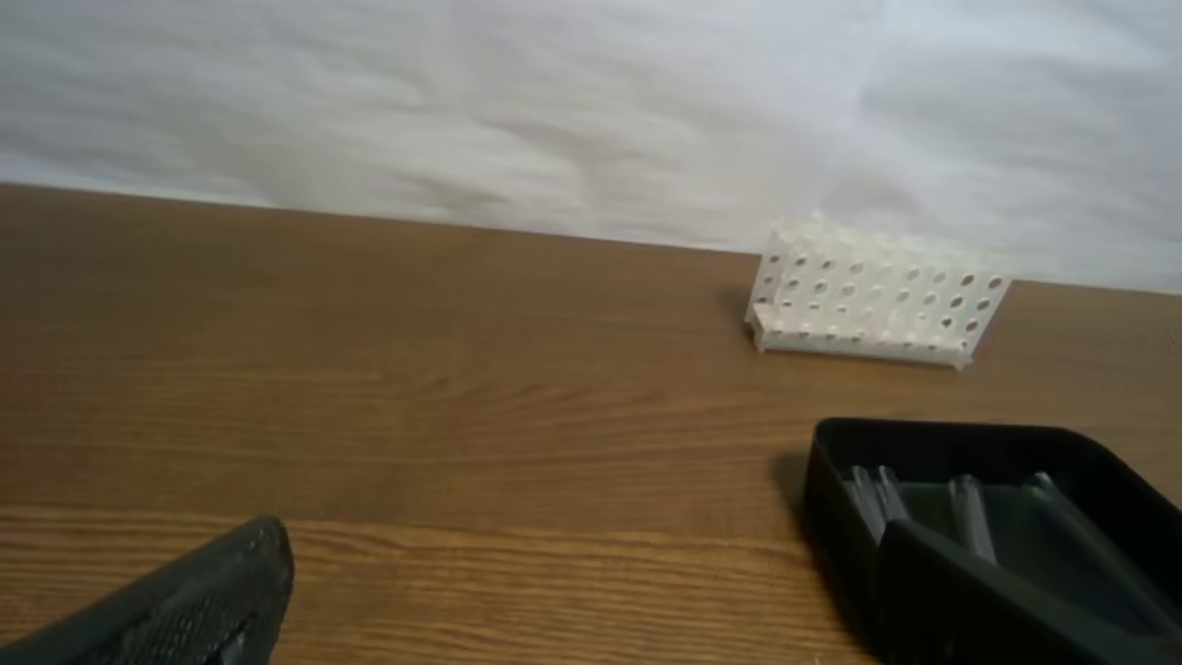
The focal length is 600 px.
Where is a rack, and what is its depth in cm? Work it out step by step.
Position in the image: (872, 294)
Endpoints: (753, 282), (998, 305)
Size in the image = √((998 - 753)² + (305 - 282)²) = 246 px
True size ≈ 19.1 cm
Distance = focal length · true size / size in the image = 600 · 19.1 / 246 = 46.6 cm
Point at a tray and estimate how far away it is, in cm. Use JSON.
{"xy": [963, 438], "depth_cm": 34.7}
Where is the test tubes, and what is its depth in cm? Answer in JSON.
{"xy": [970, 518], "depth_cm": 33.8}
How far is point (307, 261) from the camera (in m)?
0.510
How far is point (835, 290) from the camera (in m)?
0.463
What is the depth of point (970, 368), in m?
0.494
